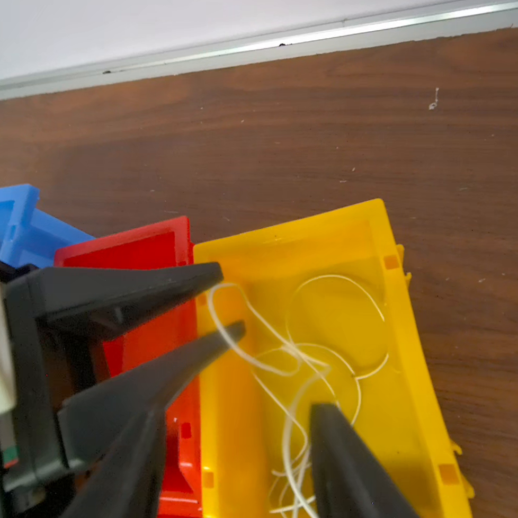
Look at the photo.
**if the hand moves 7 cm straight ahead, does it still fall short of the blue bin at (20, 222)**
yes

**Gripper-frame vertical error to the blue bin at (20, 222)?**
3.1 cm down

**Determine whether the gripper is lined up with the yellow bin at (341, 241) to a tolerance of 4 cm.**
no

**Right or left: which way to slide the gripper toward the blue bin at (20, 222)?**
left

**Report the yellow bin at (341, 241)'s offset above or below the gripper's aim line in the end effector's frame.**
2.2 cm down

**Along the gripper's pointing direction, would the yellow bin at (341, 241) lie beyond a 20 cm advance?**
no

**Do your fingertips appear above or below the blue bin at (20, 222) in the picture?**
below

